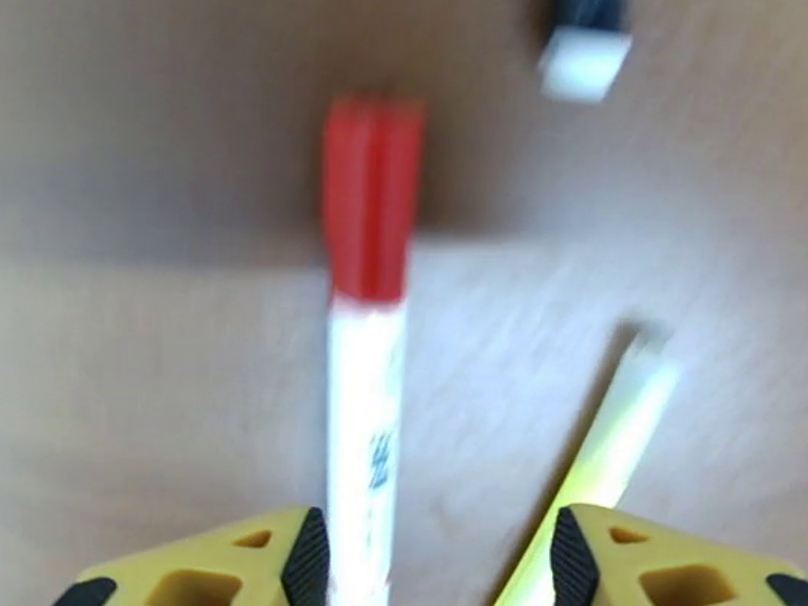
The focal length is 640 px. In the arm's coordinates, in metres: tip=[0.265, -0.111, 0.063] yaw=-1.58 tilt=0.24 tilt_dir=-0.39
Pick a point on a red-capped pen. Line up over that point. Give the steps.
Red-capped pen: pixel (366, 399)
Going straight down, the gripper lands at: (435, 365)
Gap right in the picture ≈ -0.016 m
Gap up in the picture ≈ -0.001 m
Picture right, in the arm's axes = (cos(yaw), sin(yaw)) = (cos(-1.58), sin(-1.58)) = (-0.009, -1.000)
Picture up, in the arm's axes = (-sin(yaw), cos(yaw)) = (1.000, -0.009)
Move = gap right * picture right + gap up * picture up = -0.016 * (-0.009, -1.000) + (-0.001) * (1.000, -0.009) = (-0.001, 0.016) m
Target = tip + move = (0.265, -0.111) + (-0.001, 0.016) = (0.264, -0.095) m
Distance to move = sqrt((-0.001)^2 + 0.016^2) = 0.016 m
Lined up to begin with (within 0.02 m)? 0.016 < 0.02, so yes
